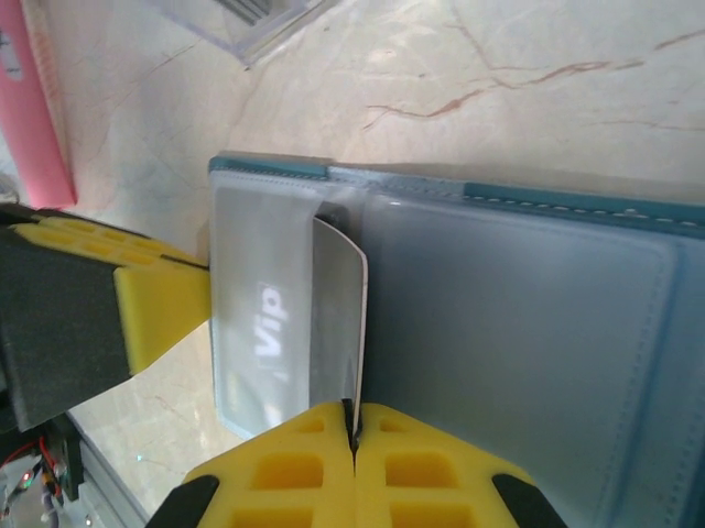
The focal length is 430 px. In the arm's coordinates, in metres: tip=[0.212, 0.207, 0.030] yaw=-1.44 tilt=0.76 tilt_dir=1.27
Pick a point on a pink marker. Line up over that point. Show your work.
Pink marker: at (25, 118)
Spot straight below the gripper: (405, 396)
Gap right in the image: about -0.251 m
Gap up in the image: about 0.096 m
Image right, in the arm's axes = (cos(yaw), sin(yaw)) = (cos(-1.44), sin(-1.44)) = (0.130, -0.991)
Image up, in the arm's axes = (-sin(yaw), cos(yaw)) = (0.991, 0.130)
Move = gap right * image right + gap up * image up = -0.251 * (0.130, -0.991) + 0.096 * (0.991, 0.130) = (0.063, 0.261) m
Goal = tip + move = (0.212, 0.207) + (0.063, 0.261) = (0.275, 0.468) m
Distance to move = sqrt(0.063^2 + 0.261^2) = 0.268 m
Lined up before moving (within 0.02 m)? 0.268 >= 0.02, so no
